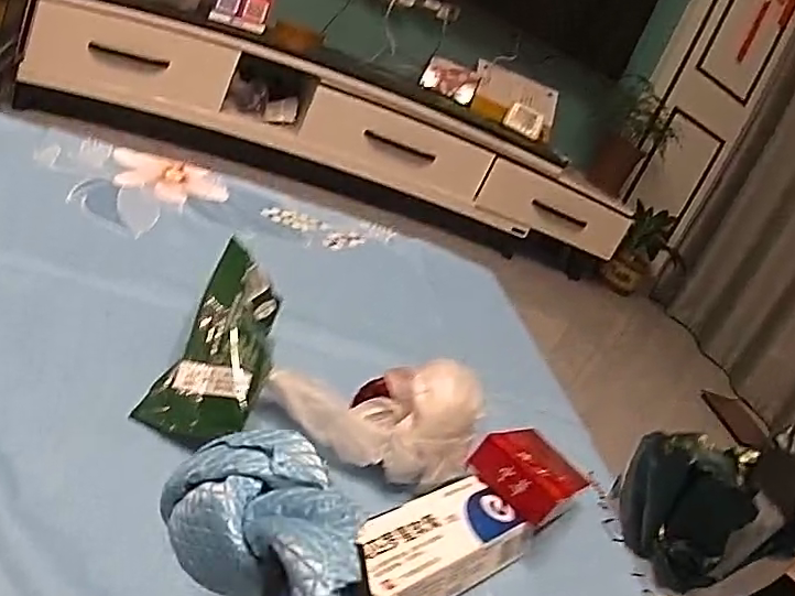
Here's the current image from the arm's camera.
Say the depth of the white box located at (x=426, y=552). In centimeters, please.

30.6 cm

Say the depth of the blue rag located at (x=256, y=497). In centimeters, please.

11.9 cm

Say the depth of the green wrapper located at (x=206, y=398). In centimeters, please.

33.4 cm

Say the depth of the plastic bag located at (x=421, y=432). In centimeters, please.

35.1 cm

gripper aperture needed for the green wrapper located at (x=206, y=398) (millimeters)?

46 mm

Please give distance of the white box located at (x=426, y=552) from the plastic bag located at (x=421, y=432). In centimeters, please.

7.0 cm

